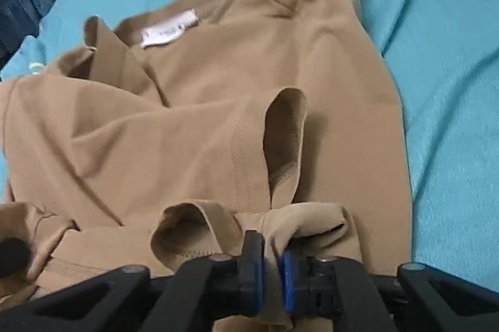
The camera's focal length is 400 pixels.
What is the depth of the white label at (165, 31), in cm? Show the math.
Real size ~ 4.9 cm
Opposite edges: (139, 43), (198, 17)
Apparent size = sqrt((198 - 139)**2 + (43 - 17)**2) = 64 px
Distance = focal length * real size / apparent size = 400 * 4.9 / 64 = 30.6 cm
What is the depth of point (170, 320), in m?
0.07
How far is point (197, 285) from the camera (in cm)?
8.1
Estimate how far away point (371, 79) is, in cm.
21.1
